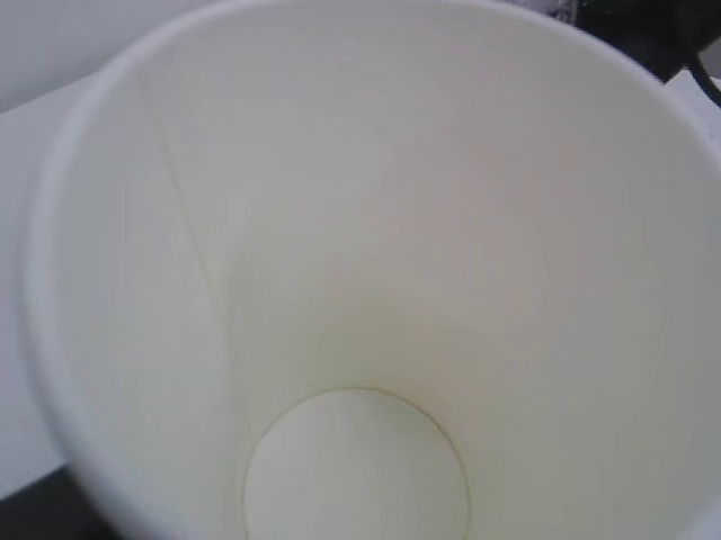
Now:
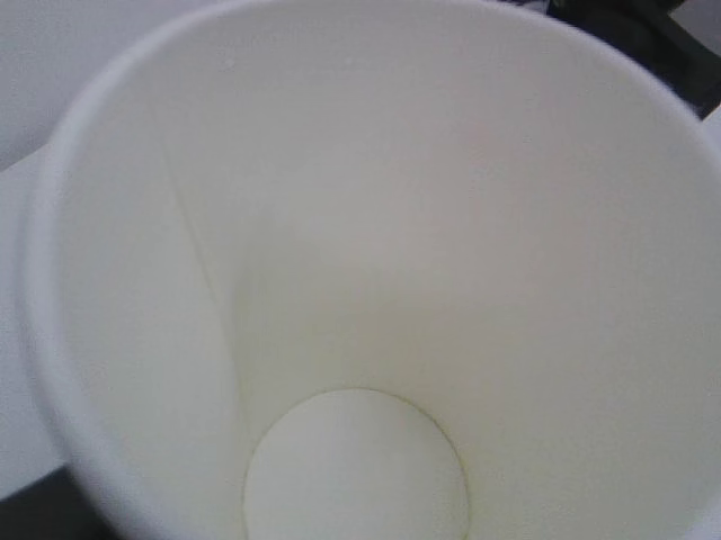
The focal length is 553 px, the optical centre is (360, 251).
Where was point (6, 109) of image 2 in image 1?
[55, 37]
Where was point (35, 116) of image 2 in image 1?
[81, 48]
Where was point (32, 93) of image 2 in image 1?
[81, 26]
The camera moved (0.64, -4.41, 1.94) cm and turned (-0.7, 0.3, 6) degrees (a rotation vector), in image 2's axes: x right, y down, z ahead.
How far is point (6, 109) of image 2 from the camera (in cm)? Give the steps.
In image 1: (55, 37)
Lens distortion: small
With the camera's turn undone = (55, 37) rotated by (0.7, -0.3, -6) degrees = (29, 62)
Parallax in y = 62 - 109 = -47 px
Pixels from centre = 62 - 251 = -189 px
Depth = (focal length × move down - pixels from centre × move ahead) / parallax = (553 × (-4.41) - (-189) × 1.94) / (-47) = (-2438.73 - (-366.66)) / (-47) = -2072.07 / (-47) = 44.1 cm
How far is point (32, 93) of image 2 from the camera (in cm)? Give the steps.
In image 1: (81, 26)
Lens distortion: small
With the camera's turn undone = (81, 26) rotated by (0.7, -0.3, -6) degrees = (53, 48)
Parallax in y = 48 - 93 = -45 px
Pixels from centre = 48 - 251 = -203 px
Depth = (focal length × move down - pixels from centre × move ahead) / parallax = (553 × (-4.41) - (-203) × 1.94) / (-45) = (-2438.73 - (-393.82)) / (-45) = -2044.91 / (-45) = 45.4 cm
